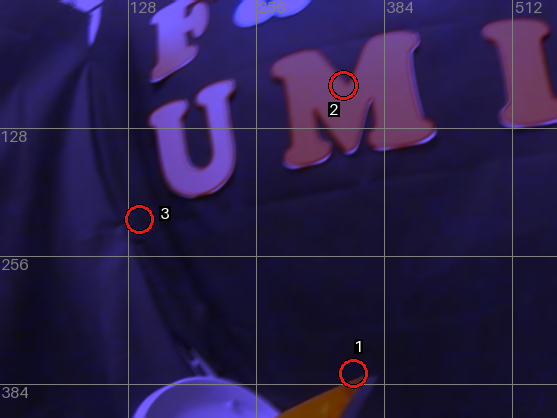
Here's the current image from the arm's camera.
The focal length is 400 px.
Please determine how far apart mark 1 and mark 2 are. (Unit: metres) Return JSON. {"value_m": 0.880}
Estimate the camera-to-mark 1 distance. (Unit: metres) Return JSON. {"value_m": 1.025}
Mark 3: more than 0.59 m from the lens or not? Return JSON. {"value": true}
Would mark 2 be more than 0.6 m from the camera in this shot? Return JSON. {"value": true}
